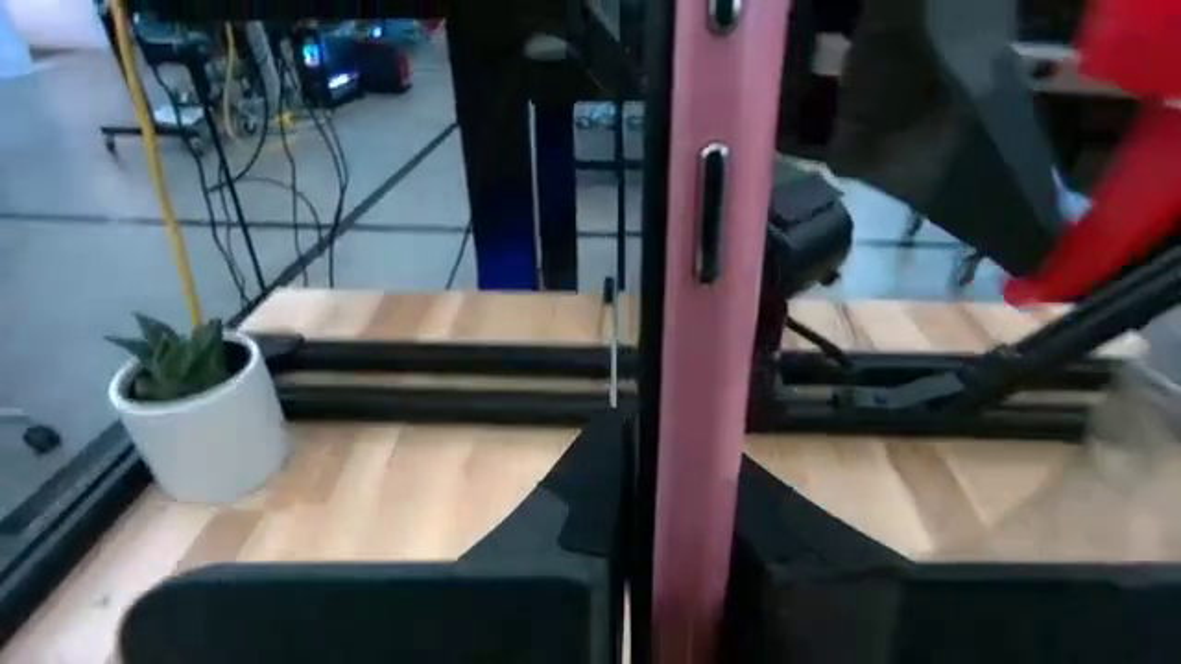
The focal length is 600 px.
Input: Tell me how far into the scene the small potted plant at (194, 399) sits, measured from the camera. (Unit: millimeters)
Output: 318
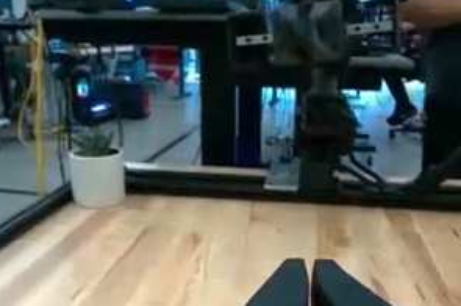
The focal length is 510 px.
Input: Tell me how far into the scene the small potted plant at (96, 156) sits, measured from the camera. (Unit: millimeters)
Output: 715
